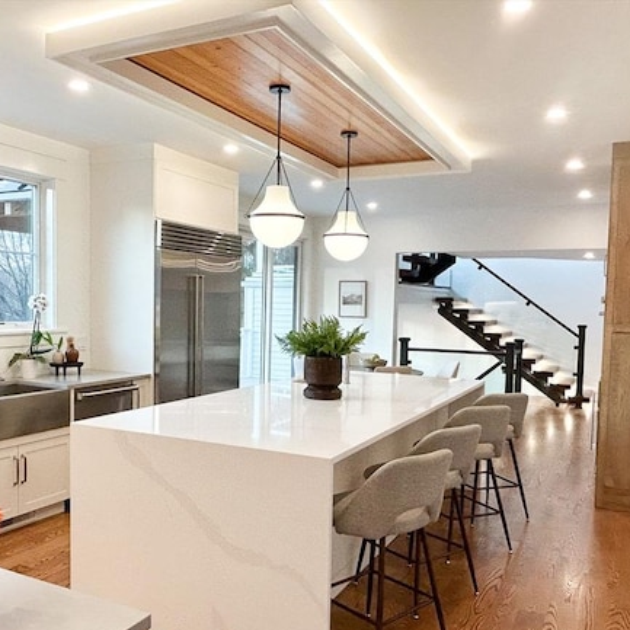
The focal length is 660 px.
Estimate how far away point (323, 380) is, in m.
3.707
